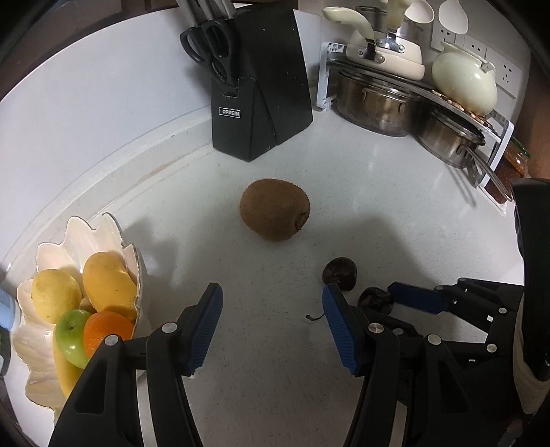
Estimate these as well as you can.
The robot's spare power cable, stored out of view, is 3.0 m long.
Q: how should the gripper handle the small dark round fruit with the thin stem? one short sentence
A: Close the fingers gently around its sides so it doesn't get crushed.
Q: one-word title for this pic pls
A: Fruit
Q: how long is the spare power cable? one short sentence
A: The spare power cable is 3.0 m long.
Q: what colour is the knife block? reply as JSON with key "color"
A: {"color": "black"}
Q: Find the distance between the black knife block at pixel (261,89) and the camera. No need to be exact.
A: Roughly 8 inches from the viewpoint.
